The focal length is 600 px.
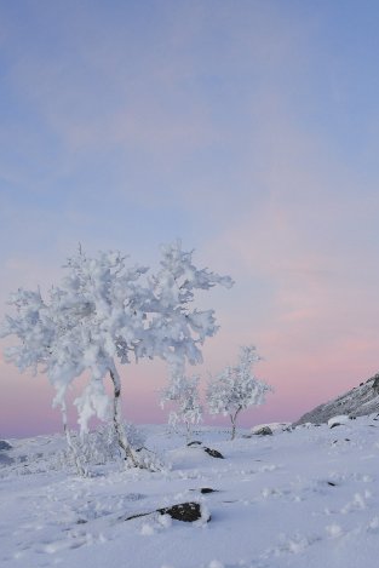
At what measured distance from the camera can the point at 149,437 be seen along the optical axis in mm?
73195

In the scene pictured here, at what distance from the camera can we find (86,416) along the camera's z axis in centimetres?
1945

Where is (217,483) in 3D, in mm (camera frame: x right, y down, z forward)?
(539, 4026, 11674)

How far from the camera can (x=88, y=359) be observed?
19.6m

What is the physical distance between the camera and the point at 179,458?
19737 mm

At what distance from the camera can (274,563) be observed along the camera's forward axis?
5474mm

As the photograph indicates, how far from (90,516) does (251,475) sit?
427 cm

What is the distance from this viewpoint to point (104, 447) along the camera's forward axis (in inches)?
1818

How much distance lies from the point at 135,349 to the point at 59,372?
2.55m

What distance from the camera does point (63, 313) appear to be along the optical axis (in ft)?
68.4

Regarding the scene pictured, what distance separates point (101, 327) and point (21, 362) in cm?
329

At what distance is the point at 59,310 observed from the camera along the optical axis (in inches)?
816

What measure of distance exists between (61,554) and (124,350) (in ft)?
45.4

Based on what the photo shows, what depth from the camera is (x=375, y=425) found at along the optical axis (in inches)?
837

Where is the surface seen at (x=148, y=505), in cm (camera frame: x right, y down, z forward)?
(-67, 355, 936)

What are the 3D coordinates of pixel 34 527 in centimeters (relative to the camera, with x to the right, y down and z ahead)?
(-236, 372, 910)
